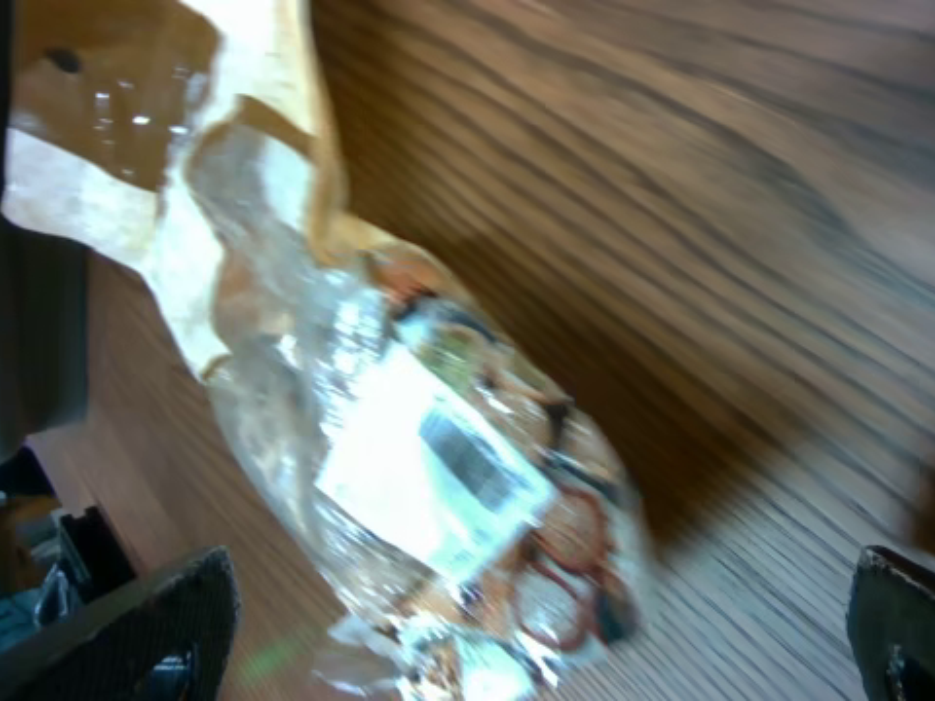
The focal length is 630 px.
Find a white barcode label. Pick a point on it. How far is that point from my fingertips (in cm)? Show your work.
Where the fingertips would meet: pixel (538, 579), depth ≈ 9.5 cm
White barcode label: pixel (425, 476), depth ≈ 12.7 cm
Ahead = object depth − fingertip depth = 12.7 − 9.5 = 3.2 cm
Right of the fingertips ≈ -2.3 cm
Down from the fingertips ≈ -0.9 cm
Distance = √(ahead² + right² + down²) = √(3.2² + (-2.3)² + (-0.9)²) = 4.0 cm
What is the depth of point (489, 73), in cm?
14.0
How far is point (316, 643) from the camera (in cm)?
23.9
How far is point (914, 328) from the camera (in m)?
0.10
